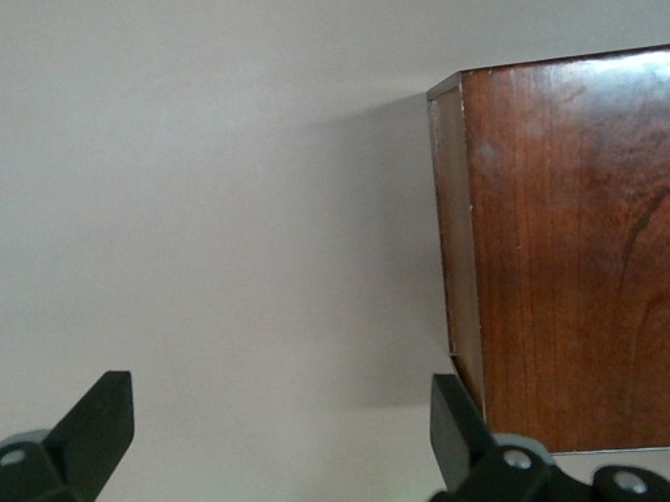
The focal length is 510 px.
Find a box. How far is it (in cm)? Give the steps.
Location: (598, 243)
Edges: (577, 57), (597, 449)
Size in the image = √((597 − 577)² + (449 − 57)²) = 393 px
True size ≈ 33.8 cm
Depth = focal length × true size ÷ size in the image = 510 × 33.8 ÷ 393 = 43.9 cm
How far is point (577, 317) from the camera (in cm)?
43.0
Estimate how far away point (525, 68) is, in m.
0.41
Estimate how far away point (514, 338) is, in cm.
43.8
